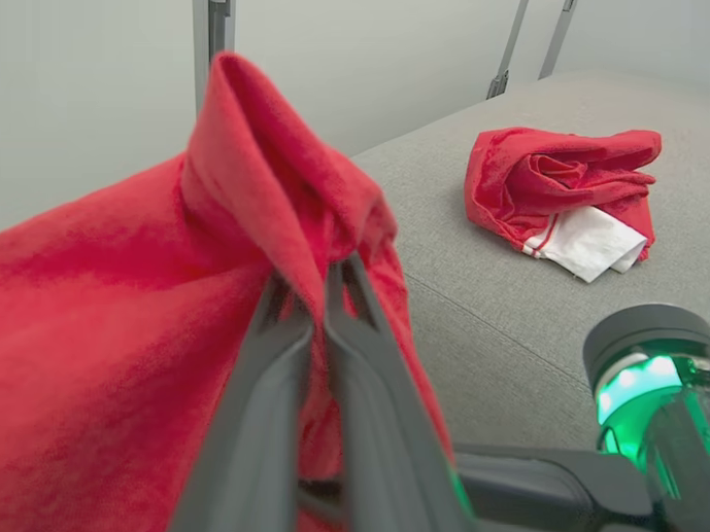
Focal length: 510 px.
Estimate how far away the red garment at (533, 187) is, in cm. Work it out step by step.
Physical size ≈ 17.6 cm
Edges: (465, 183), (647, 195)
Size in the image = √((647 - 465)² + (195 - 183)²) = 182 px
Depth = focal length · physical size / size in the image = 510 · 17.6 / 182 = 49.3 cm
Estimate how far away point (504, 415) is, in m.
0.416
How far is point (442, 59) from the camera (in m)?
1.237
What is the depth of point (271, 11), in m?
0.750
